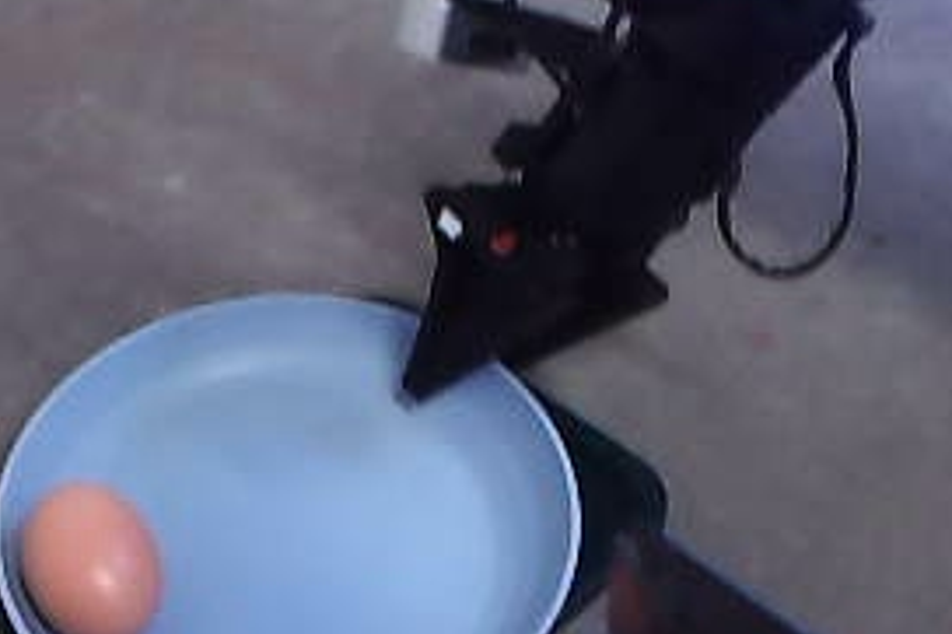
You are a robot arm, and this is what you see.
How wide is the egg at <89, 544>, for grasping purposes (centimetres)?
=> It measures about 5.4 cm.
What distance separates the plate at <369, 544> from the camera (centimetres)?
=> Estimated at 56.6 cm.
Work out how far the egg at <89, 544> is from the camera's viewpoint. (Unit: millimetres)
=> I'd say 521 mm.
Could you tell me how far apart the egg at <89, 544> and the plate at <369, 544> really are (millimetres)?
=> It's about 105 mm.
